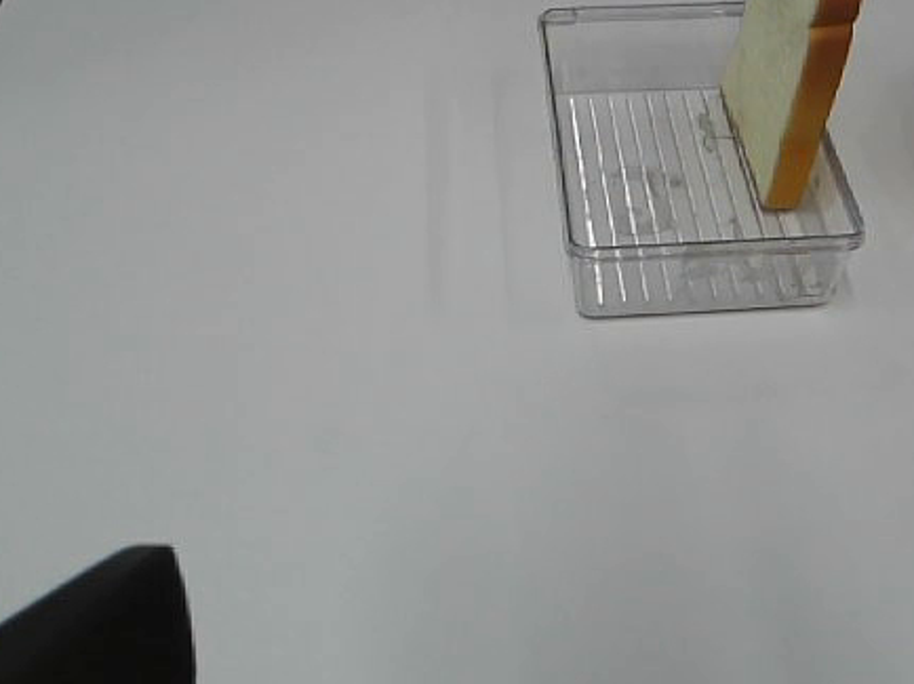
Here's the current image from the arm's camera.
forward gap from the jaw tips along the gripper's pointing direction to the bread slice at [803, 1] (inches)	15.2
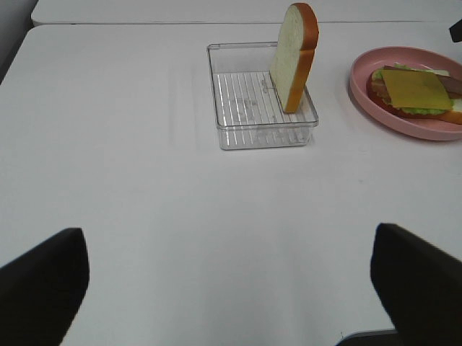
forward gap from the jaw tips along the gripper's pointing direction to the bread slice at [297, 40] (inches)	15.2
